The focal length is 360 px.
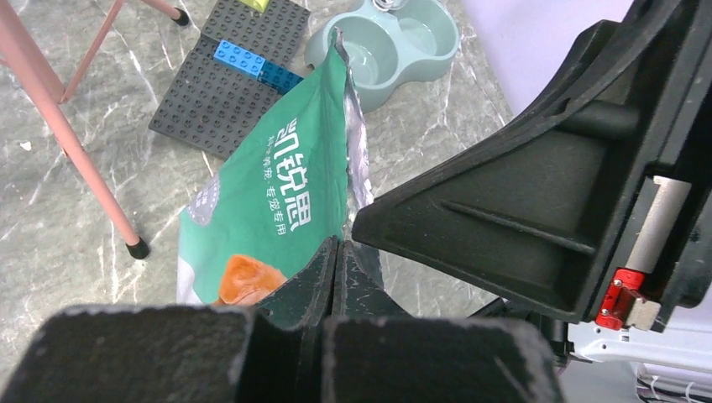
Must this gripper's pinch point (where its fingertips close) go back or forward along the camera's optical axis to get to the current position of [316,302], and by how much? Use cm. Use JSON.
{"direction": "back", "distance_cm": 6.6}

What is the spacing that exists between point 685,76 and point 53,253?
528 millimetres

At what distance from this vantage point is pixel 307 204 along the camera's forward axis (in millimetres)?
183

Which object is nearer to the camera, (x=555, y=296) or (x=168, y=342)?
(x=168, y=342)

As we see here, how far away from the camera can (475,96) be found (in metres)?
0.715

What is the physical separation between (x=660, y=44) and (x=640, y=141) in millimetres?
29

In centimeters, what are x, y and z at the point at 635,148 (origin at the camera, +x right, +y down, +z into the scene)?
(8.1, -1.6, 10.3)

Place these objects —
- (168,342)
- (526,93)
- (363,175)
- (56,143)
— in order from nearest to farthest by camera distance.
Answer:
(168,342) < (363,175) < (56,143) < (526,93)

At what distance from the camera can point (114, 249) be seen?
422mm

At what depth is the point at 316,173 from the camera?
0.180 meters

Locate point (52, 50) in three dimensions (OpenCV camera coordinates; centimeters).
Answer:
(-37.5, -19.0, 44.4)

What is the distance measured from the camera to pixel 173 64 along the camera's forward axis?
1.635 feet

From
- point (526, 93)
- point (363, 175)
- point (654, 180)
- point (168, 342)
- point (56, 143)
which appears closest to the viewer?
point (168, 342)

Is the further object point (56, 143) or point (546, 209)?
point (56, 143)

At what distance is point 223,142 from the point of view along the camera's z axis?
48.2cm

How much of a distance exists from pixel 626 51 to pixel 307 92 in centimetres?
13.4

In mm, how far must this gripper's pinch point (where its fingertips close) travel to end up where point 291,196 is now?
52

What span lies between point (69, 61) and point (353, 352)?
0.581 metres

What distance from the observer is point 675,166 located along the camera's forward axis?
0.352ft

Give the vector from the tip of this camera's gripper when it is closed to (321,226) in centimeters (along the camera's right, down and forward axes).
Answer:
(-1.0, -0.7, 2.7)

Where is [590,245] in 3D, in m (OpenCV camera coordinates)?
(0.073, 0.013, 0.112)

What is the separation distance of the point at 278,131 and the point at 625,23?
0.502ft

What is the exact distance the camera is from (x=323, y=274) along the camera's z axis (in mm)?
102

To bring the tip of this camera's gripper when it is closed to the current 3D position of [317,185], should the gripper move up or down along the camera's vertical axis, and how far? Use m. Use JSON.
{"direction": "up", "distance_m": 0.026}

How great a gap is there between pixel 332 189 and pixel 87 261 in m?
0.389

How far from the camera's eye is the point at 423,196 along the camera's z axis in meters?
0.131

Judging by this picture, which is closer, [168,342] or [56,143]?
[168,342]
